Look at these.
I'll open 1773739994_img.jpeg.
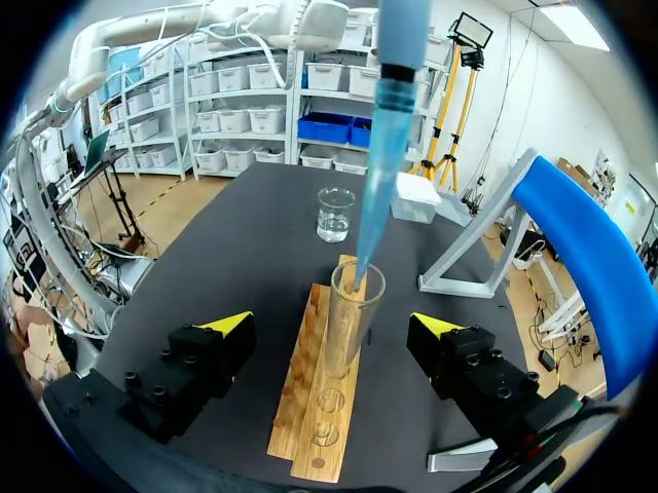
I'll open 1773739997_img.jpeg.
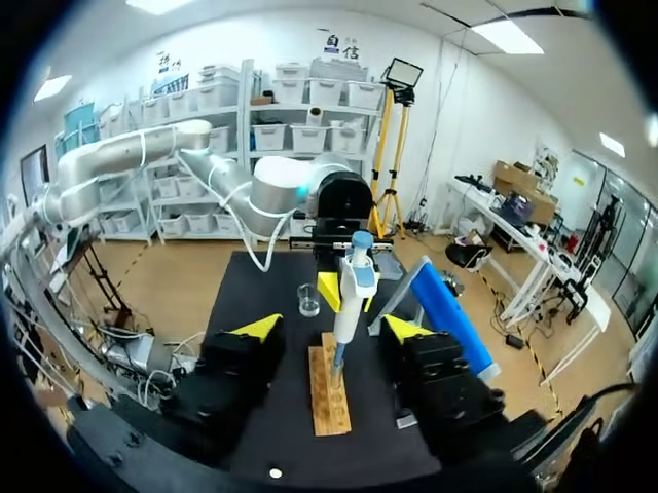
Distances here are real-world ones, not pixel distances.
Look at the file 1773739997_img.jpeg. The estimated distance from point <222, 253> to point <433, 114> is 2.82 meters.
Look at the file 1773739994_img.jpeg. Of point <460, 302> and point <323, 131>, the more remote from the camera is point <323, 131>.
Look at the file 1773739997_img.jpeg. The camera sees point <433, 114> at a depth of 2.06 meters.
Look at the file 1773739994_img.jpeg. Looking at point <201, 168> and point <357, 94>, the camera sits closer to point <357, 94>.
